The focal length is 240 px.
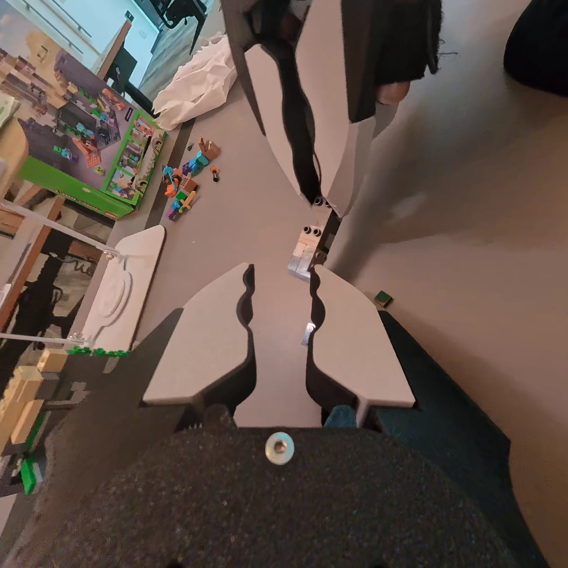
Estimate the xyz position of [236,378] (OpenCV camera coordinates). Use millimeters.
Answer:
(-14, 27, 68)

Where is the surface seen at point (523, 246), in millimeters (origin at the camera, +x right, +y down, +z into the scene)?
(123, -19, 123)

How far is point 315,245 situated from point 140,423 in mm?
123

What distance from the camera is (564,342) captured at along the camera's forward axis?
0.343ft

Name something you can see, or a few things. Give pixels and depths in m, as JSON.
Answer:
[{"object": "assembly", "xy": [308, 249], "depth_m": 0.153}, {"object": "white bag", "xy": [197, 88], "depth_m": 0.399}]

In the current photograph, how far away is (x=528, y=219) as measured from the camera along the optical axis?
125 mm

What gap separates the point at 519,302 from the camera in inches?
4.60

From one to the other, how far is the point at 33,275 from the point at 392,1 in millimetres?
1935

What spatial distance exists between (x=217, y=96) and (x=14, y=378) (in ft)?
1.370

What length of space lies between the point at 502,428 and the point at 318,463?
0.112 meters

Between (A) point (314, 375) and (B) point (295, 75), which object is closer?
(A) point (314, 375)

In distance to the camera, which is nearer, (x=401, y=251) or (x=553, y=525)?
(x=553, y=525)

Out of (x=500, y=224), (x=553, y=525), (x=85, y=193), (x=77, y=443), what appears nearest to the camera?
(x=77, y=443)

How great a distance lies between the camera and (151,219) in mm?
394

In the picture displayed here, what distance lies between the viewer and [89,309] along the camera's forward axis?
41.4cm

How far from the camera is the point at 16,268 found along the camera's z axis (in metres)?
1.181

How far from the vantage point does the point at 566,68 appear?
0.419 feet

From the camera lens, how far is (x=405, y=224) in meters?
0.160
